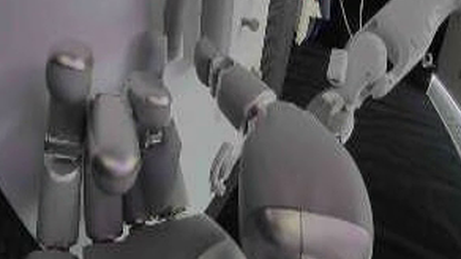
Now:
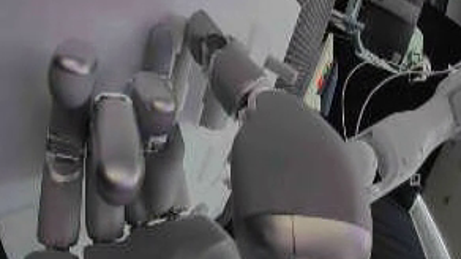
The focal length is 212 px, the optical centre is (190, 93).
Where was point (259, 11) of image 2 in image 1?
out of view
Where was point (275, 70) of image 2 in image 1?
out of view
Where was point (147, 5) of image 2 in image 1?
out of view
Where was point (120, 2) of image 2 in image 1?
out of view
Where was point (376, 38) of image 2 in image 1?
out of view
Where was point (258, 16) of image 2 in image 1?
out of view
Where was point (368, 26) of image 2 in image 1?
out of view
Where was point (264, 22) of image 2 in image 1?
out of view
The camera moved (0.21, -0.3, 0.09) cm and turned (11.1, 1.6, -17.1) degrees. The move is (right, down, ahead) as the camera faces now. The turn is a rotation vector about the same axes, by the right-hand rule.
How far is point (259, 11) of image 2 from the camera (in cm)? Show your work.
In image 1: out of view, so can't triangulate
Depth by eye ≈ 21.1 cm
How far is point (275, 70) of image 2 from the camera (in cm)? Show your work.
In image 1: out of view, so can't triangulate
Depth by eye ≈ 25.1 cm
